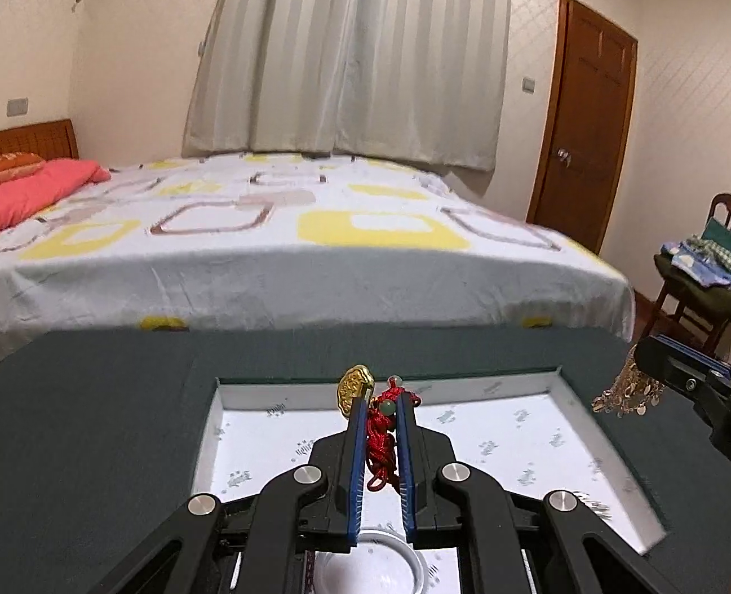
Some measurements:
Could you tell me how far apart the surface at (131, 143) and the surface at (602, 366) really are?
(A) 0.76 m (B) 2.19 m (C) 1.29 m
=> (B)
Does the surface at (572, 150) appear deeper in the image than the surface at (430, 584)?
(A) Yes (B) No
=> (A)
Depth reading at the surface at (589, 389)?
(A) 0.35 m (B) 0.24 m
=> (A)
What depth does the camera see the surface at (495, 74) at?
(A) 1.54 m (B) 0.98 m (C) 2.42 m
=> (A)
